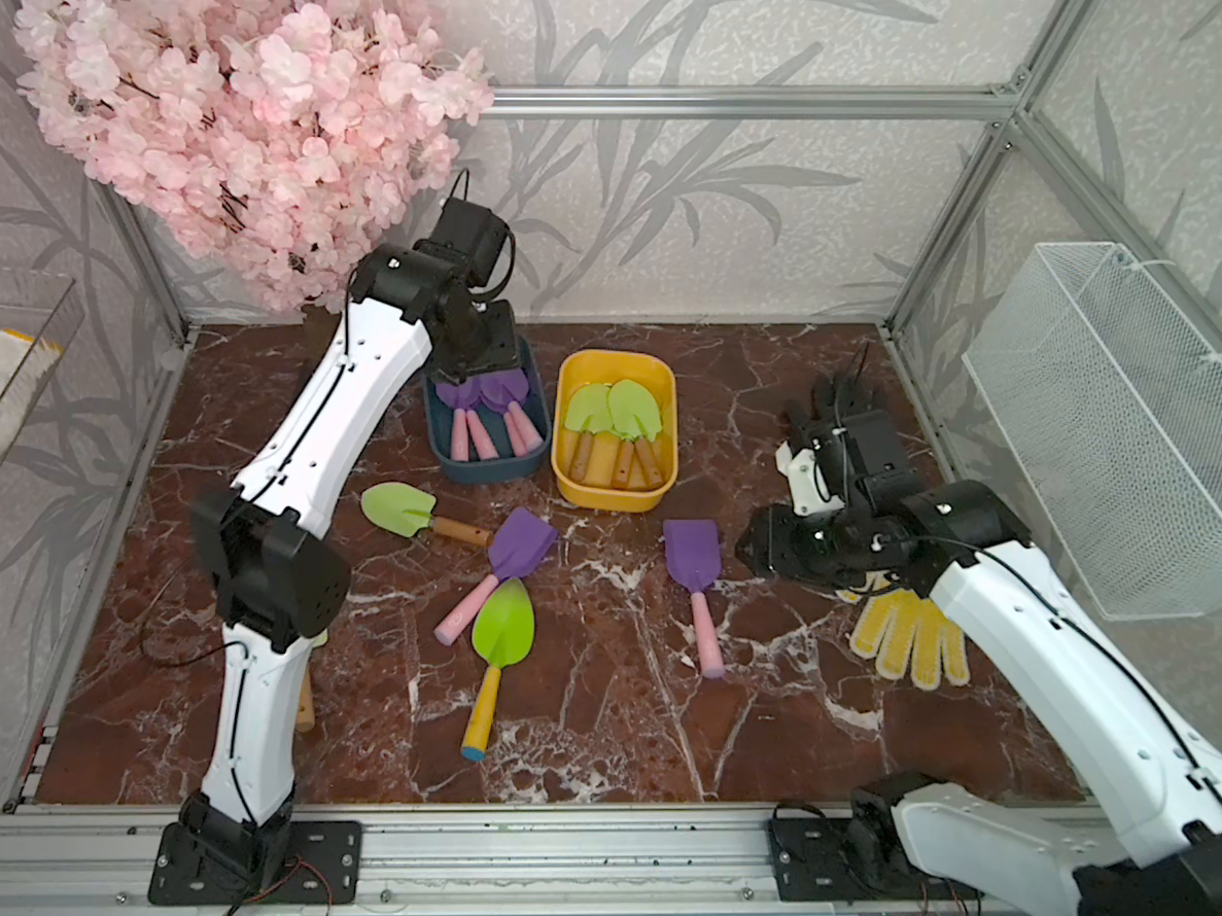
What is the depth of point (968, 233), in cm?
109.7
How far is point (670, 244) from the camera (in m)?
1.18
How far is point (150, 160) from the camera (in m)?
0.69
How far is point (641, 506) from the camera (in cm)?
100.5
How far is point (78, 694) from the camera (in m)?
0.86
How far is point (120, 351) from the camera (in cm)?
111.9
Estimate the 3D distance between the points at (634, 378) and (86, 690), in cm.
80.6
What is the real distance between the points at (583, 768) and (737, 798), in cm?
16.3
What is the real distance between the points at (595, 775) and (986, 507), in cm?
49.0
